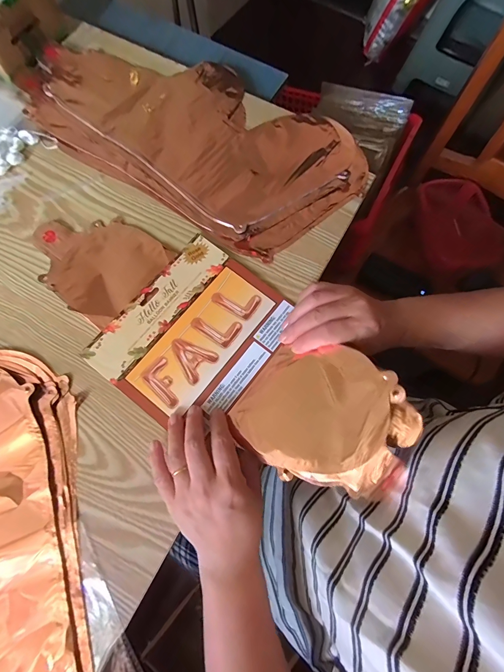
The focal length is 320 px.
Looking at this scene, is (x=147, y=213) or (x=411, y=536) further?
(x=147, y=213)

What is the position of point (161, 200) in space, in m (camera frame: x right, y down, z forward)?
(-0.116, -0.172, 0.404)

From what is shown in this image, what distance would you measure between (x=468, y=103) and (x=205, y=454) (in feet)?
2.83

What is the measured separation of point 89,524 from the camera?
303mm

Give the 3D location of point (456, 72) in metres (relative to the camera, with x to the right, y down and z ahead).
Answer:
(0.877, -1.132, 1.364)

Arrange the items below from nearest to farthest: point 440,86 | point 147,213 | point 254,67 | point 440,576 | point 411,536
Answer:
point 440,576 → point 411,536 → point 147,213 → point 254,67 → point 440,86

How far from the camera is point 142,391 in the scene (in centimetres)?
33.6

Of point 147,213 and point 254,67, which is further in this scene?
point 254,67

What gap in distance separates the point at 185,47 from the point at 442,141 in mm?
596

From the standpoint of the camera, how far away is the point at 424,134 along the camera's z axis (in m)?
1.52

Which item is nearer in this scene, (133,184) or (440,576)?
(440,576)

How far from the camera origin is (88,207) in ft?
1.32

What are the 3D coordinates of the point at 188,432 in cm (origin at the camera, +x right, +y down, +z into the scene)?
(-5.8, 8.9, 29.2)

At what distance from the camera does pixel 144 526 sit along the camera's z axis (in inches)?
11.90

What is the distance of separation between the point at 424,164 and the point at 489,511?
2.786 feet

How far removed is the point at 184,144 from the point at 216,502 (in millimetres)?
429

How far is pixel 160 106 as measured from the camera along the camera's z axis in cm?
43.6

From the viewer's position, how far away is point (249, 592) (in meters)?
0.27

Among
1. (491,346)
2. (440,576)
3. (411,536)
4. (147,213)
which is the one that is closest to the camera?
(440,576)

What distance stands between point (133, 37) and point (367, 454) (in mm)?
705

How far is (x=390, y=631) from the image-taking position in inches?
7.25

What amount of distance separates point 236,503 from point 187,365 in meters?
0.14

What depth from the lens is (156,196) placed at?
0.41m
